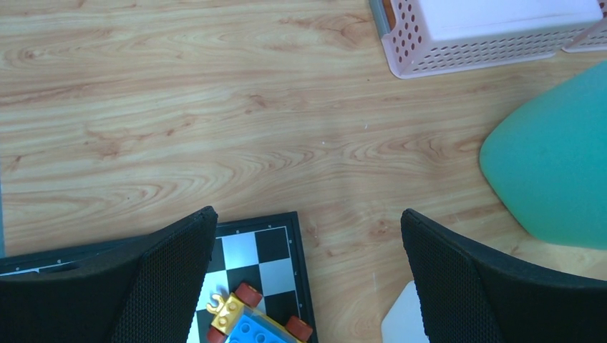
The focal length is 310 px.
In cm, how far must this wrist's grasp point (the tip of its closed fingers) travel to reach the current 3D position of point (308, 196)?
23.5

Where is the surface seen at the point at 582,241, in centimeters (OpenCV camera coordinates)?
(31.8, 7.8, 35.5)

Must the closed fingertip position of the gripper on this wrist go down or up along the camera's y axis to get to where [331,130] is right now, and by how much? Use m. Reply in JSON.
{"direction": "up", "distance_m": 0.076}

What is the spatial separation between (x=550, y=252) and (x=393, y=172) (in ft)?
0.840

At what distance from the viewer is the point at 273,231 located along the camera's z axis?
0.349 metres

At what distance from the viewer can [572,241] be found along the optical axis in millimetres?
367

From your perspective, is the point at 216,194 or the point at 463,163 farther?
the point at 463,163

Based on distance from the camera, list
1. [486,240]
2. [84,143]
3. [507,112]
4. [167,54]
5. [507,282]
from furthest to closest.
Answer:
1. [507,112]
2. [486,240]
3. [167,54]
4. [84,143]
5. [507,282]

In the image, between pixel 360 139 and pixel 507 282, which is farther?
pixel 360 139

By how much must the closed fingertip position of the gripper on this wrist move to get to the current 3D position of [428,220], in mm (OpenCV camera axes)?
(49, 0, -25)

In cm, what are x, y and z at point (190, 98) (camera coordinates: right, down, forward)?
(-14.5, -9.3, 37.9)

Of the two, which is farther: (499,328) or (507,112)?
(507,112)

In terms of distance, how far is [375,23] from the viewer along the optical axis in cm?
44.4

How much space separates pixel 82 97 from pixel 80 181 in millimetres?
100

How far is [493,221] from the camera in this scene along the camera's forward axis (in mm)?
422

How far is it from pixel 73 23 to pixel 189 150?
0.209 metres

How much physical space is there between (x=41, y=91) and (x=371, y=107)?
1.304 feet

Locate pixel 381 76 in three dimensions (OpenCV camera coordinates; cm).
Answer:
(10.1, -13.8, 43.1)

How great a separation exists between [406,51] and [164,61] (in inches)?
12.23

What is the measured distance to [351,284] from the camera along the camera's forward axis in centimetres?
37.4

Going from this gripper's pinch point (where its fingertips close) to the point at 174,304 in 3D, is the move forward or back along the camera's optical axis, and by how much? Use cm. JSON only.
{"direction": "back", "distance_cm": 4.4}

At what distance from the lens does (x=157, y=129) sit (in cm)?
36.5

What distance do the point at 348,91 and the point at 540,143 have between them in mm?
230

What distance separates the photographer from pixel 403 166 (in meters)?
0.413

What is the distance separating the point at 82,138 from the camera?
348mm

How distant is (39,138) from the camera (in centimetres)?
34.1

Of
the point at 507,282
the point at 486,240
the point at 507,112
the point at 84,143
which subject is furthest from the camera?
the point at 507,112
